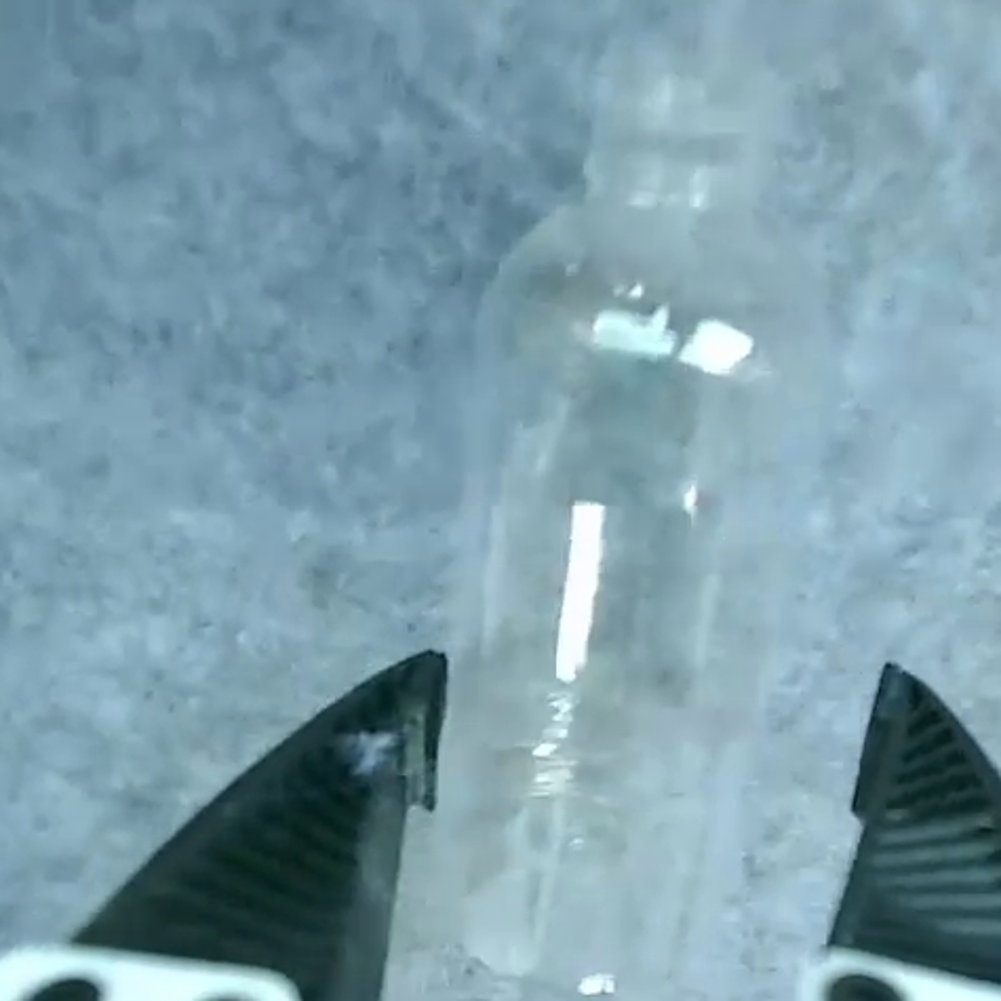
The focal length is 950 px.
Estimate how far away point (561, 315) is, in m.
0.127
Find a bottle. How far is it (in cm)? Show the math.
Position in the image: (645, 426)
Endpoints: (471, 501), (788, 550)
Size in the image = sqrt((788 - 471)**2 + (550 - 501)**2) = 321 px
Real size ~ 4.7 cm
Distance = focal length * real size / size in the image = 950 * 4.7 / 321 = 13.9 cm
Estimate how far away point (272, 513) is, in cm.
13.9
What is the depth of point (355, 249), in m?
0.124
